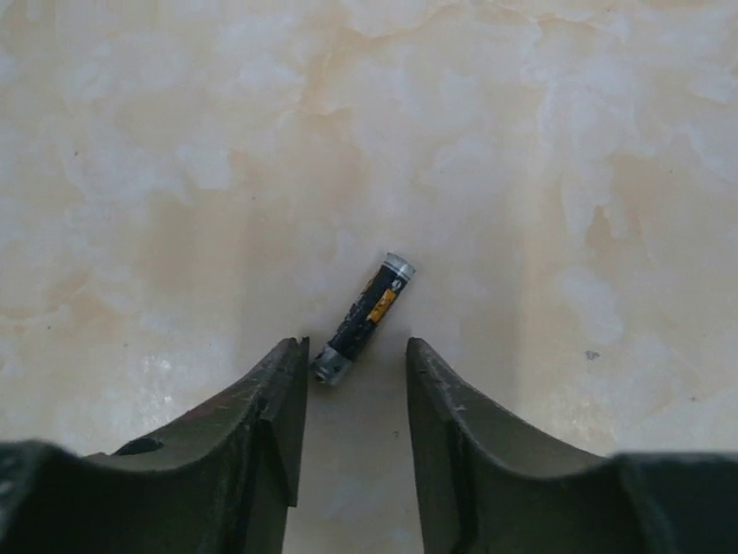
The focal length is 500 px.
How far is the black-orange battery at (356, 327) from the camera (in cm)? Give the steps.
Physical size: about 4.5 cm
Opposite edges: (319, 381), (404, 259)
Size in pixels = sqrt((404 - 319)^2 + (381 - 259)^2) = 149 px
Depth = focal length * physical size / size in pixels = 500 * 4.5 / 149 = 15.1 cm
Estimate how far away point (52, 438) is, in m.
0.151
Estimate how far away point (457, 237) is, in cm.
15.6
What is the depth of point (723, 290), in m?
0.153
